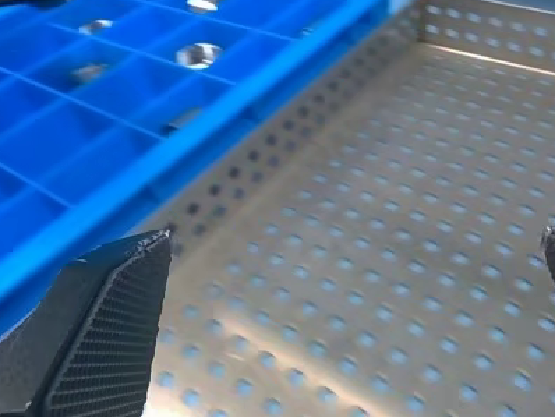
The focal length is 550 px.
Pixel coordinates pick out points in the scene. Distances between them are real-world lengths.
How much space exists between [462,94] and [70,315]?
350mm

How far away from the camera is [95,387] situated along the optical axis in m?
0.07

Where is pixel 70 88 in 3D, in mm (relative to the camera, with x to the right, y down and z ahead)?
(-148, -86, 392)

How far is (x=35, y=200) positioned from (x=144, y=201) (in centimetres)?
6.7

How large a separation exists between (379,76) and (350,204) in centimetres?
12.9

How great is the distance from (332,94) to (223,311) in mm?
161

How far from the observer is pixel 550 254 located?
10.1 cm

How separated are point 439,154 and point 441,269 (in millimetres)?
89

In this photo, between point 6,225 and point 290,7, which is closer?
point 6,225

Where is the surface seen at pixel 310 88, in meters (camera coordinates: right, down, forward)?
(0.019, -0.072, 0.326)

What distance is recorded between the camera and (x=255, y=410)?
0.23m

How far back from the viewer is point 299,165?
33.8 cm

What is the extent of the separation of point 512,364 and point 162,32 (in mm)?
350

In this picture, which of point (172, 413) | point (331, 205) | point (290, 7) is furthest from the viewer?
point (290, 7)

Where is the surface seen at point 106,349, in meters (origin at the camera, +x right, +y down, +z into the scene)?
(-0.022, 0.018, 0.073)

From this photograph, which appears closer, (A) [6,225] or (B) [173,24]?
(A) [6,225]

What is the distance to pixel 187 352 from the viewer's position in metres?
0.26

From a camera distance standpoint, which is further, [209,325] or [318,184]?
[318,184]

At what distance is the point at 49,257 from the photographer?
0.741ft

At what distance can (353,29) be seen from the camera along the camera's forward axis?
1.160ft

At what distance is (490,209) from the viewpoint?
0.30 meters

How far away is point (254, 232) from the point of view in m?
0.30

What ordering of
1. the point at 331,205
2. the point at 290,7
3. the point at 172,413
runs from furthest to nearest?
the point at 290,7 → the point at 331,205 → the point at 172,413
